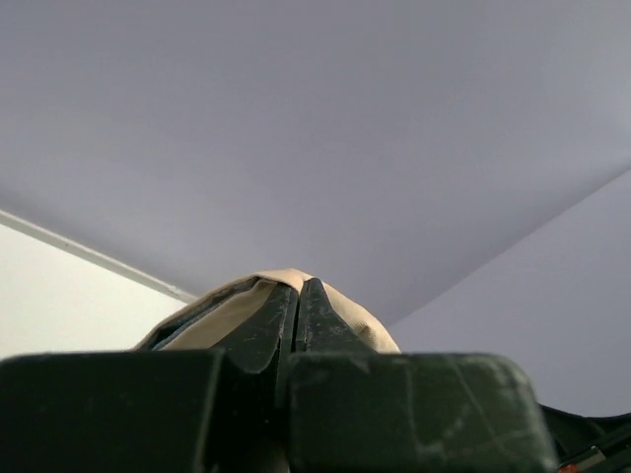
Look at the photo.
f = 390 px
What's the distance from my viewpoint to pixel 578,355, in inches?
Somewhere near 30.1 inches.
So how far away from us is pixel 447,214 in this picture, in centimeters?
It's about 82.5 centimeters away.
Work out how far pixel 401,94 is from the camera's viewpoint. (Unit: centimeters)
The camera is 61.6 centimeters from pixel 401,94.
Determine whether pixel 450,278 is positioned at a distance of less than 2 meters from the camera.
yes
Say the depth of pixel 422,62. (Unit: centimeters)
About 58.9 centimeters from the camera.
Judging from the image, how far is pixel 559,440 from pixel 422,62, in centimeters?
It comes to 53.0 centimeters.
